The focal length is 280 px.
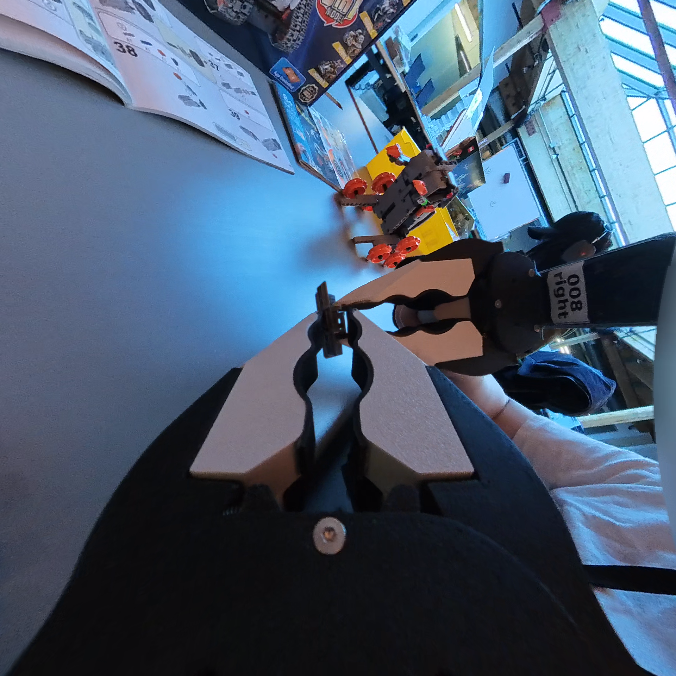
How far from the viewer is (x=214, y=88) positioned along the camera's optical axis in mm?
265

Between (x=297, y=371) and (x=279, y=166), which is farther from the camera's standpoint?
(x=279, y=166)

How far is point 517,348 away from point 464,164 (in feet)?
4.050

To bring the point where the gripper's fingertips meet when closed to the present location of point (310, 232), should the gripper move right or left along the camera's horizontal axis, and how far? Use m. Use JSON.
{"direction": "left", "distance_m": 0.031}

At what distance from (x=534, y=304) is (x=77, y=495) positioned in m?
0.273

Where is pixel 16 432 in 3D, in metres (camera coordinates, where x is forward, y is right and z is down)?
(0.101, -0.114, 0.034)

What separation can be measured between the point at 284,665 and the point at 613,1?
8801 millimetres

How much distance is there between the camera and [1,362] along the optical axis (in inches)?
4.07

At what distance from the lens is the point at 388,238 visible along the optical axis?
44.5cm

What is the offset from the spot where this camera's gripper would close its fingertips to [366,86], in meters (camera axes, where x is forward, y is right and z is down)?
(3.248, 0.345, -3.002)

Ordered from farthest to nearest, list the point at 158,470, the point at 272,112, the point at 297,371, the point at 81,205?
the point at 272,112 → the point at 81,205 → the point at 297,371 → the point at 158,470

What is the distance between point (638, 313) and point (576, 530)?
0.223m

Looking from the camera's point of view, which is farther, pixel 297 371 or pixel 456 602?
pixel 297 371

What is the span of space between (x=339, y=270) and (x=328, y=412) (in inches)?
7.30

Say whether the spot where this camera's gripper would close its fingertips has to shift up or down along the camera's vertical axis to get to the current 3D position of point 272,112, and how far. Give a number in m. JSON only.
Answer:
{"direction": "up", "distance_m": 0.265}

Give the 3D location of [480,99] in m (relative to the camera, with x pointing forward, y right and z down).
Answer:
(1.217, 0.613, -1.022)

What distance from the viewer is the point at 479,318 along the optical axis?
20.1 centimetres

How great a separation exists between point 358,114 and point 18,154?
89.0 cm

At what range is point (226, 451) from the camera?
0.069 meters

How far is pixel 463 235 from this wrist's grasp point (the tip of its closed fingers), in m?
0.878

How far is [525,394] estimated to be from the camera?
46.17 inches

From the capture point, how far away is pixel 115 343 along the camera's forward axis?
13.4 centimetres

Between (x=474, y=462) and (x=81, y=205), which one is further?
(x=81, y=205)

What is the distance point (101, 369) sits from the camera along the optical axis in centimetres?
12.7

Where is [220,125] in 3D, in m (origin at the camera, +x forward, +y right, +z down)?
(0.249, -0.103, -0.186)

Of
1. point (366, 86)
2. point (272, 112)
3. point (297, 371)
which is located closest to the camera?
point (297, 371)

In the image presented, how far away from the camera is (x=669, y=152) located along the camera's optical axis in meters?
4.773
